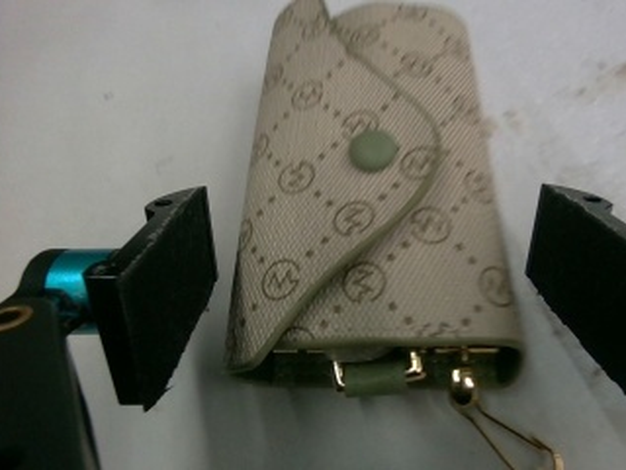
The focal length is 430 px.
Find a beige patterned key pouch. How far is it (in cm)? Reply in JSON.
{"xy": [370, 296], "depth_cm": 8.1}
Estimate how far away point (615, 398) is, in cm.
9.1
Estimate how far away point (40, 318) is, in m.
0.06
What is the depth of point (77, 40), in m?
0.18
